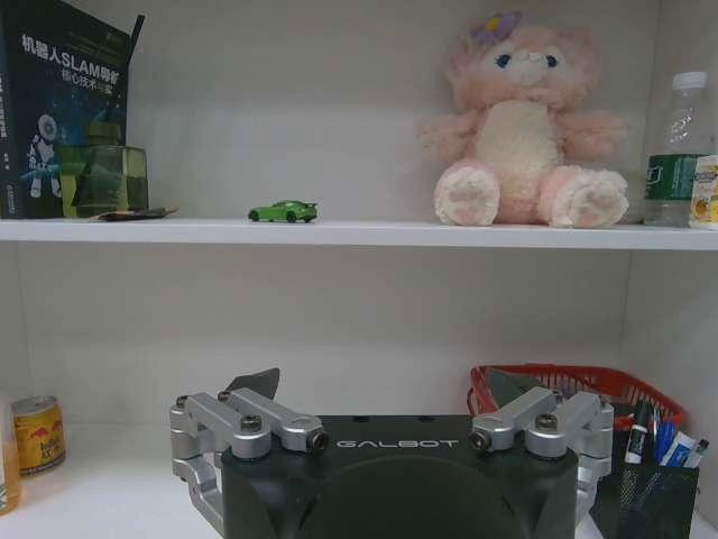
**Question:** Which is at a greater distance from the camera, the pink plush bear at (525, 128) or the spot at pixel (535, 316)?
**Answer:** spot at pixel (535, 316)

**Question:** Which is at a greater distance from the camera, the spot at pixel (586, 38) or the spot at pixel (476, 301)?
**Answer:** spot at pixel (476, 301)

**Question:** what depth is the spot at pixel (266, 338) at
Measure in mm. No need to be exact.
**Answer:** 703

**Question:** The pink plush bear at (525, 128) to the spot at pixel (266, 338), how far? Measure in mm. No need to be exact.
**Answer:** 478

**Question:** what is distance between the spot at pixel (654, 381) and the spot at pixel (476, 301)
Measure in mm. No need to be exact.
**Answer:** 269

